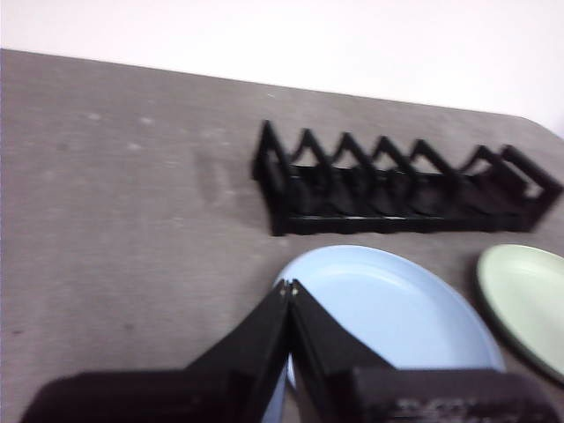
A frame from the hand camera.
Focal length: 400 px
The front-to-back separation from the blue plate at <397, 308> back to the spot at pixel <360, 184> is thirteen centimetres.
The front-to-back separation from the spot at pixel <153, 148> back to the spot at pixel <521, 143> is thirty-seven centimetres.
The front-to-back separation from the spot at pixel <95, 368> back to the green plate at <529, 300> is eighteen centimetres.
